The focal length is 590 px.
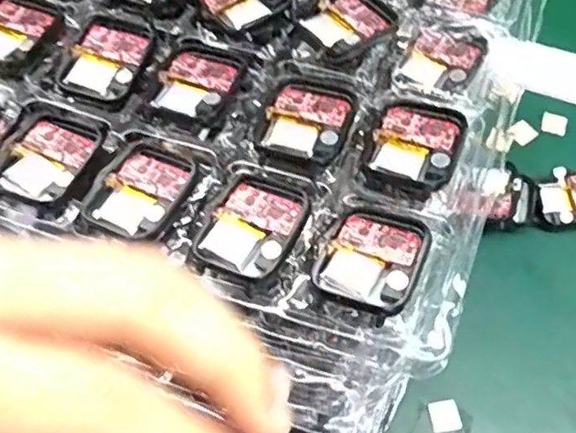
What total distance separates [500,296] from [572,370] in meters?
0.056

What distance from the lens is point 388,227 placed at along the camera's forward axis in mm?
227

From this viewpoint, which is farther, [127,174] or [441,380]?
[441,380]

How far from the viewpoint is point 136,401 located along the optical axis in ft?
0.352

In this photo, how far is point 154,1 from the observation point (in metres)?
0.289

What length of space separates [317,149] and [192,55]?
8.0 centimetres

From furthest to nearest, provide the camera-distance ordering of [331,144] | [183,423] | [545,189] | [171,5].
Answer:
[545,189] → [171,5] → [331,144] → [183,423]

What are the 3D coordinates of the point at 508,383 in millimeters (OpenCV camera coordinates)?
(126, 95, 327)

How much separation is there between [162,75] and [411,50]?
11.8 centimetres

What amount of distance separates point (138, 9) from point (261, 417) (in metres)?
0.221

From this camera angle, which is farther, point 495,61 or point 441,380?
point 495,61

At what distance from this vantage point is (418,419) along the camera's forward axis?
31.9 cm

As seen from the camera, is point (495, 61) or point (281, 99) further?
point (495, 61)

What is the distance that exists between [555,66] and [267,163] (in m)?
0.285

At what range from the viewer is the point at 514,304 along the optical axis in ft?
1.128

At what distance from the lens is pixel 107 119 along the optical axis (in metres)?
0.263

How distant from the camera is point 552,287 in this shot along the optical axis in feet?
1.135

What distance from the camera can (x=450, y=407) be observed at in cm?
32.1

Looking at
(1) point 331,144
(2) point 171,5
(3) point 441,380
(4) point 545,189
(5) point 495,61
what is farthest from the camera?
(5) point 495,61

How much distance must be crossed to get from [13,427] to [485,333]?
0.292 metres

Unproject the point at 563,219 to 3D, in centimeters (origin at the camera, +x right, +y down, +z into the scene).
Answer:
(17.2, 0.2, 36.1)

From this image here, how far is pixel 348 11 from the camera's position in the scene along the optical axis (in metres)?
0.280

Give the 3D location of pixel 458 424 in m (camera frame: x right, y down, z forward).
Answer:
(0.094, 0.115, 0.317)
